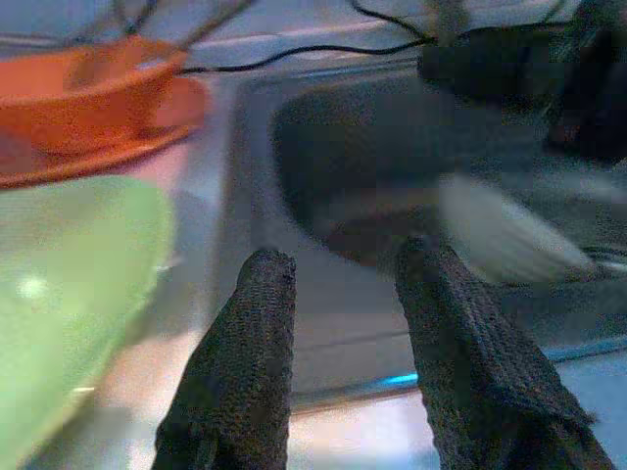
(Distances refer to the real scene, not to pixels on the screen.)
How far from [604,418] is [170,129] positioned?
33.3 cm

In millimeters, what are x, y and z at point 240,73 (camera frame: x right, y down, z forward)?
(-91, -199, 474)

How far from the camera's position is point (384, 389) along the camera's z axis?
14.0cm

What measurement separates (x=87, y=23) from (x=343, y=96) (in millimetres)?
296

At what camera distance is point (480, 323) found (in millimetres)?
66

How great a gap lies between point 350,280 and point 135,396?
10.1 cm

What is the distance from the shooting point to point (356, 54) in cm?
49.8

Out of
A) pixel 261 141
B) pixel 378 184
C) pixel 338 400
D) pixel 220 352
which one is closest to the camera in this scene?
pixel 220 352

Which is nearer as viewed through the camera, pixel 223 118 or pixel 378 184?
pixel 223 118

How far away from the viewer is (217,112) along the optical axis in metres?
0.385

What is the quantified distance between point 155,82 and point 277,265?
0.844ft

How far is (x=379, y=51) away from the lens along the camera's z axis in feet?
1.630

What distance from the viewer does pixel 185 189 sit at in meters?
0.270

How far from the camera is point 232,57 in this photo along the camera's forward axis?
0.487m

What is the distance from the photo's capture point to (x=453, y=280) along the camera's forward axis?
0.076 metres

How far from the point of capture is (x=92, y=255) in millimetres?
203

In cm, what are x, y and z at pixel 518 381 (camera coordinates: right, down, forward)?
(3.0, 2.1, 5.7)

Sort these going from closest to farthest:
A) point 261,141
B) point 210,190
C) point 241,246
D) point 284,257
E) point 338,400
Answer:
point 284,257 < point 338,400 < point 241,246 < point 210,190 < point 261,141

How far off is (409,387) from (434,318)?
77 millimetres

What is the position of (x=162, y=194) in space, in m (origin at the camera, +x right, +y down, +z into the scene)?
(-0.086, -0.025, 0.220)

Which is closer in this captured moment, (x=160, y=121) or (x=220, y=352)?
(x=220, y=352)

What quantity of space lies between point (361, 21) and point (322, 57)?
6.4cm

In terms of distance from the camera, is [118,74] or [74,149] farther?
[118,74]
